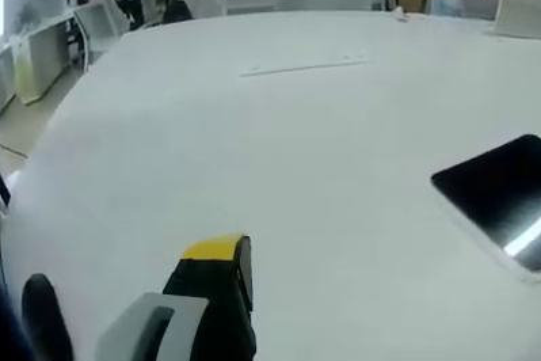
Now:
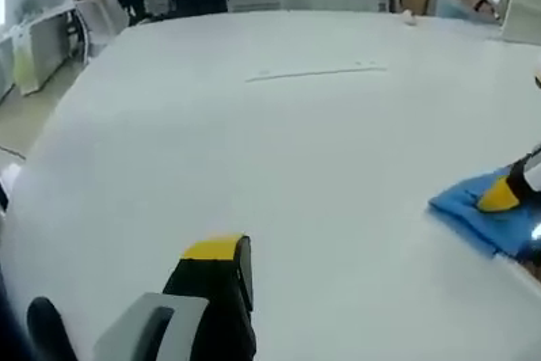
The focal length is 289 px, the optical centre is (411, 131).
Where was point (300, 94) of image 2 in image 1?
[292, 88]
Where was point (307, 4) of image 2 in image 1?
[302, 5]
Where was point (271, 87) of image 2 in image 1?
[265, 82]
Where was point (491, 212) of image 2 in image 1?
moved
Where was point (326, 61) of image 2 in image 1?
[318, 58]
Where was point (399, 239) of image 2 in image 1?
[380, 217]
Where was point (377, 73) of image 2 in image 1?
[368, 68]
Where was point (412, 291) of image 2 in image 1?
[390, 265]
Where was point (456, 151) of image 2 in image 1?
[441, 137]
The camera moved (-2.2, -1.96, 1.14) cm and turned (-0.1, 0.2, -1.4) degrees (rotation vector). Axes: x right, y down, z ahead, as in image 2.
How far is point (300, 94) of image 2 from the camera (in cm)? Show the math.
Same point in image 1: (292, 88)
Lens distortion: too large to triangulate
Depth by eye ≈ 47.1 cm
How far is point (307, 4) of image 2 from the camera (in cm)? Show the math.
Same point in image 1: (302, 5)
Lens distortion: too large to triangulate
Depth by eye ≈ 121.0 cm
